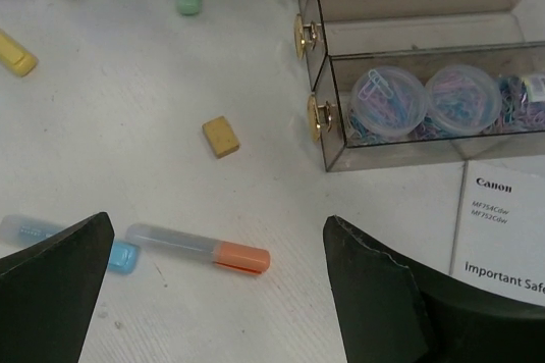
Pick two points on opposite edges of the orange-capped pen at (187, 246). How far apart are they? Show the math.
Physical size ~ 12.2 cm
Edge pixels: (126, 233), (268, 264)
Size in the image = sqrt((268 - 126)**2 + (264 - 233)**2) = 145 px
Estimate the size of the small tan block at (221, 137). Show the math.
Physical size ~ 3.4 cm
Edge pixels: (213, 120), (229, 153)
Size in the image = sqrt((229 - 213)**2 + (153 - 120)**2) = 37 px
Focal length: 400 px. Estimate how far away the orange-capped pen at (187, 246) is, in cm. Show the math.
Depth = focal length * physical size / size in the image = 400 * 12.2 / 145 = 33.7 cm
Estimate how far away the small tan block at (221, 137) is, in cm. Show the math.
Depth = focal length * physical size / size in the image = 400 * 3.4 / 37 = 36.8 cm
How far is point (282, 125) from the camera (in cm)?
37.1
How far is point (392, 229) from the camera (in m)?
0.34
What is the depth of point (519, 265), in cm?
32.7
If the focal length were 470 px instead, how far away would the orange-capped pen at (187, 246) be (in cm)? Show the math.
Depth = focal length * physical size / size in the image = 470 * 12.2 / 145 = 39.5 cm
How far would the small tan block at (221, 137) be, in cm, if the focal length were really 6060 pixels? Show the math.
Depth = focal length * physical size / size in the image = 6060 * 3.4 / 37 = 556.9 cm
